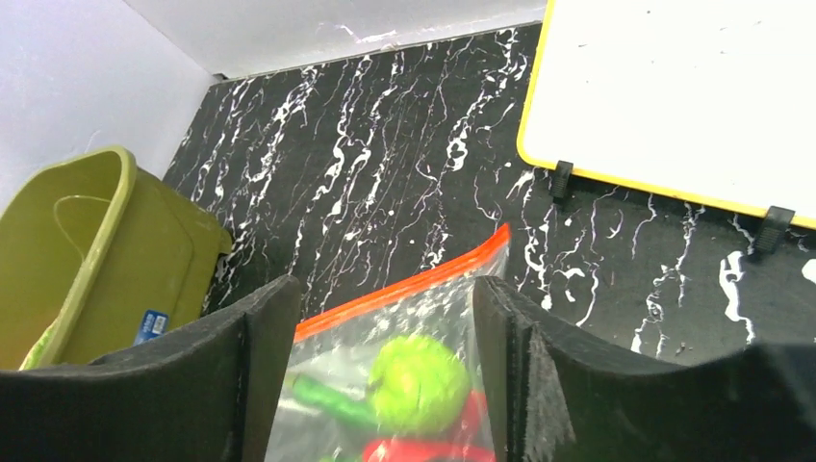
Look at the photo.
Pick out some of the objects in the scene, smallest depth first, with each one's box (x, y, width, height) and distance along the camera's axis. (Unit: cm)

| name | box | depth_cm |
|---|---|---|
| white board yellow frame | [518, 0, 298, 229] | 29.2 |
| olive green bin | [0, 146, 232, 224] | 39.8 |

